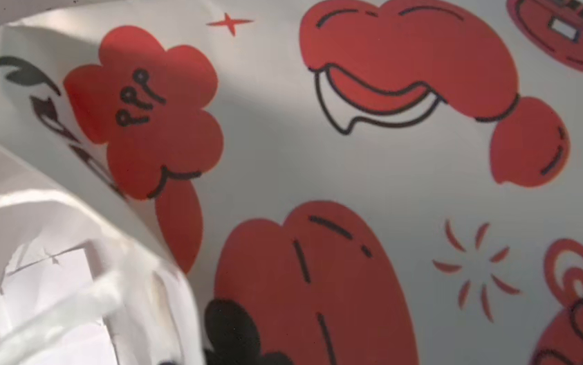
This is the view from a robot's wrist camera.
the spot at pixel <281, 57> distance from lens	14.5 cm.
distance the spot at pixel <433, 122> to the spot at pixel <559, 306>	5.6 cm.
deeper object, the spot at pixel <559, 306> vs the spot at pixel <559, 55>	The spot at pixel <559, 55>.
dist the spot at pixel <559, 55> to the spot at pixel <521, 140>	4.0 cm.
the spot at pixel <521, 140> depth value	16.2 cm.
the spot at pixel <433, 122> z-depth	15.3 cm.
